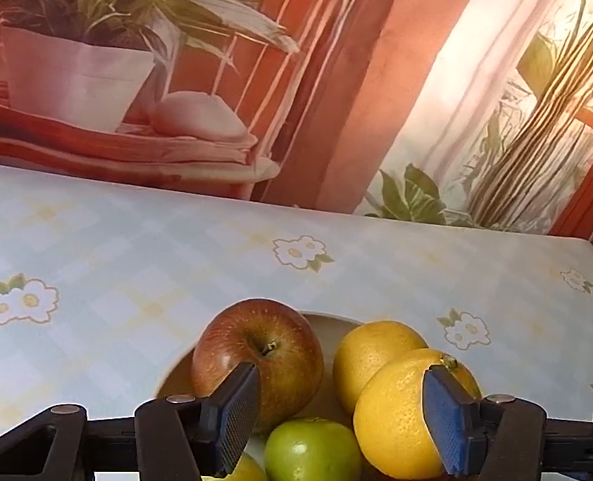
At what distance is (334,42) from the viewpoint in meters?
0.439

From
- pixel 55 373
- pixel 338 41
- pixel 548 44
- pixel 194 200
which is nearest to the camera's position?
pixel 55 373

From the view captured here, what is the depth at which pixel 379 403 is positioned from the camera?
8.20 inches

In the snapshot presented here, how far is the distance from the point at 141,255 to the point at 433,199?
38.6 cm

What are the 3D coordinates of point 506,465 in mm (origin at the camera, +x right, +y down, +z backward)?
(33, 36, -73)

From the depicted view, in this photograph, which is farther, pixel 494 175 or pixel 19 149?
pixel 494 175

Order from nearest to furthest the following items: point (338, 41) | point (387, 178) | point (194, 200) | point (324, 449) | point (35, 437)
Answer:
point (35, 437) < point (324, 449) < point (194, 200) < point (338, 41) < point (387, 178)

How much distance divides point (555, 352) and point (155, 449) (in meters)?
0.393

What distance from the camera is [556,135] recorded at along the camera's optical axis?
0.561 metres

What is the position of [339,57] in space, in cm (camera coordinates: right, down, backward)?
(3.7, -16.4, -45.3)

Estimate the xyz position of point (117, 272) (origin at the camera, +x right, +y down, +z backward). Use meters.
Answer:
(-0.111, 0.019, -0.315)

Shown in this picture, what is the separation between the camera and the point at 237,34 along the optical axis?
0.413 meters

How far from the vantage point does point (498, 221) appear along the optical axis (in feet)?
2.122

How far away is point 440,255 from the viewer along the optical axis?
0.443m

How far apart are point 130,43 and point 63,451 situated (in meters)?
0.388

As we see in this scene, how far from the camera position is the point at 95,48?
393 millimetres

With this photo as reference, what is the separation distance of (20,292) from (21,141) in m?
0.221

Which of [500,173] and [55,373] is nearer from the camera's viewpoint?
[55,373]

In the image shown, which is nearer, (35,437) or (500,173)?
(35,437)

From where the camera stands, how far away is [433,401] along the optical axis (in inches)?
5.10

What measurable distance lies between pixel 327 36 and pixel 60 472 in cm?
42.4

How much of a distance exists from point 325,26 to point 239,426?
38.4 cm

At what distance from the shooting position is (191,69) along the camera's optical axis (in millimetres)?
427
